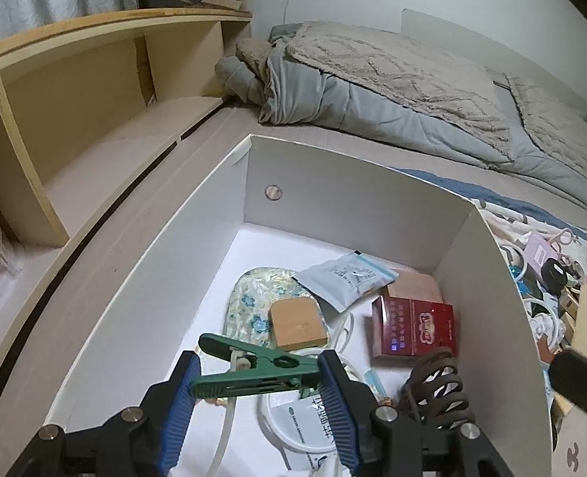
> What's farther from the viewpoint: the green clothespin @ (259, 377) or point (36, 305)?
point (36, 305)
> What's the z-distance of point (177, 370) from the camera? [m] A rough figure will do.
0.09
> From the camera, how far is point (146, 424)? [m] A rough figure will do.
0.06
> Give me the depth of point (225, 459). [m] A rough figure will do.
0.16
